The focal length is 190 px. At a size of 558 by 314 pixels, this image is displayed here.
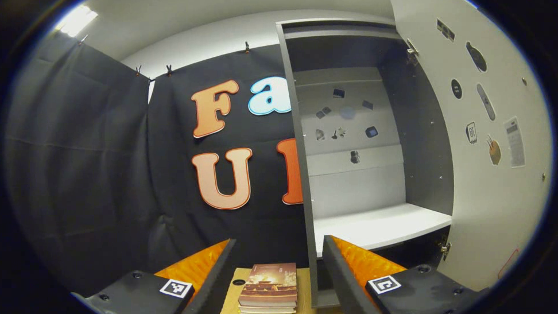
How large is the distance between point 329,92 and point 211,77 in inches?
28.51

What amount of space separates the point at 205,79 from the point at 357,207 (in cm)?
108.5

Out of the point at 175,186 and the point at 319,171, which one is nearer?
the point at 319,171

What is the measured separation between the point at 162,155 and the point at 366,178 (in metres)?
0.97

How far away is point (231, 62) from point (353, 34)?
32.09 inches

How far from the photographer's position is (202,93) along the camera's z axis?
919mm

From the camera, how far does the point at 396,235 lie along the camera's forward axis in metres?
0.30

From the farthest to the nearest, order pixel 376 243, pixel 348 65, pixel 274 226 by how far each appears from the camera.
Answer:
pixel 274 226
pixel 348 65
pixel 376 243

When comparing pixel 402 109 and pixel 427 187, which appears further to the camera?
pixel 402 109

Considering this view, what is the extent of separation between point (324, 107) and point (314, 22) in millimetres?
352

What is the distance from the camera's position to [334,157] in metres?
0.60

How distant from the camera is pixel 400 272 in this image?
65 mm

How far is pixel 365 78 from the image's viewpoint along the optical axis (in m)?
0.62

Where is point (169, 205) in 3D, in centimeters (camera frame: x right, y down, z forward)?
(-57.0, 28.5, 79.9)

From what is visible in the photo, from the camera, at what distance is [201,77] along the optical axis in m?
0.96

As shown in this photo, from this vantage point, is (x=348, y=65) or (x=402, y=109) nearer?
(x=402, y=109)

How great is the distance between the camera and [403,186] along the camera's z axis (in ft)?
1.75

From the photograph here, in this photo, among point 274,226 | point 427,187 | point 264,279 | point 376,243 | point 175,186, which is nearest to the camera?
point 376,243

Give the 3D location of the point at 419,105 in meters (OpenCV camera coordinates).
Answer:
(0.409, -0.169, 0.395)

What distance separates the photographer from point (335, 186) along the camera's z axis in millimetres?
585

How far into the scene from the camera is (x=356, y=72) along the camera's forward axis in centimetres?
62.8

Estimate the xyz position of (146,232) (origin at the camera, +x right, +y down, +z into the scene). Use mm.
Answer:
(-644, 416, 645)

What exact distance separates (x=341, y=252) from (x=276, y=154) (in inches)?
26.14
